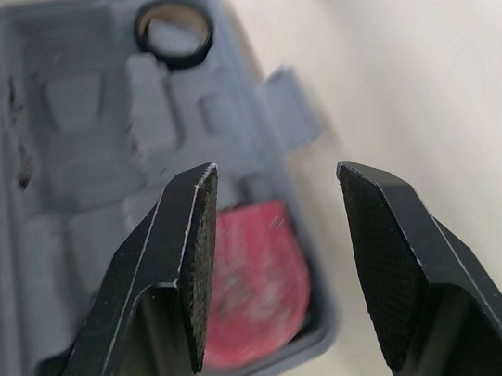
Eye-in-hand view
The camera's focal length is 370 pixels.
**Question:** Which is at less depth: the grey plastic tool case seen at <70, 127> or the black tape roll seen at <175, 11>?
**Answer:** Pretty sure it's the grey plastic tool case.

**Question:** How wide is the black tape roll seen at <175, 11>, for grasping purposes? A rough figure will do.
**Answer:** Best guess: 4 centimeters.

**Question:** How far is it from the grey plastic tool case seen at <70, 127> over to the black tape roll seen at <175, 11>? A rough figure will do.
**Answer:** Close to 8 centimeters.

